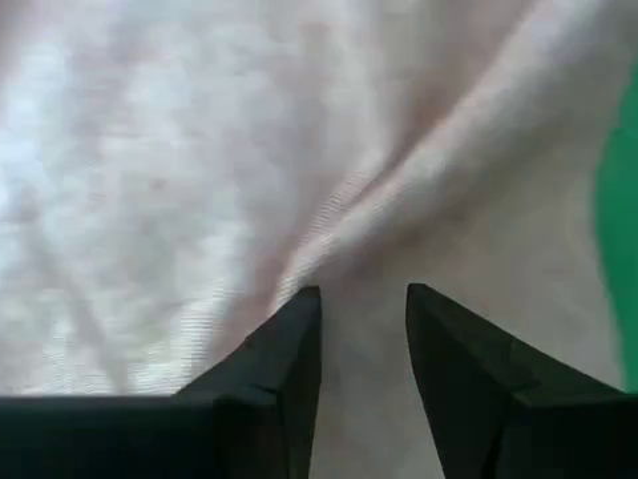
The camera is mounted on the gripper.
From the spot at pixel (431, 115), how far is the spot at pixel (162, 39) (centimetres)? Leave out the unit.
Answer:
8
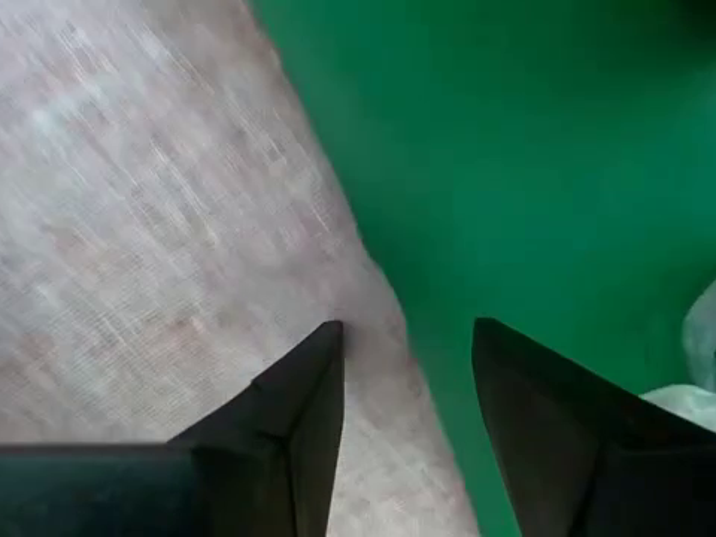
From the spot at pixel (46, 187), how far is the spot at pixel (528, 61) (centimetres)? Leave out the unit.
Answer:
11
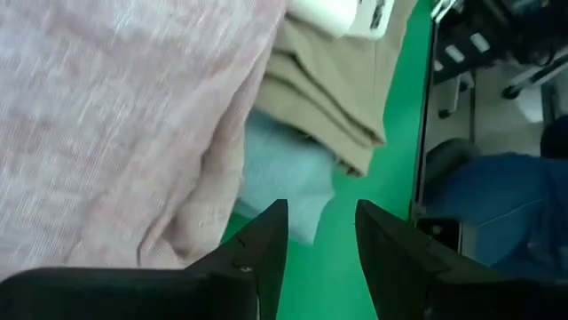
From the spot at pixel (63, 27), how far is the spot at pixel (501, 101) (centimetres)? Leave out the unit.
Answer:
310
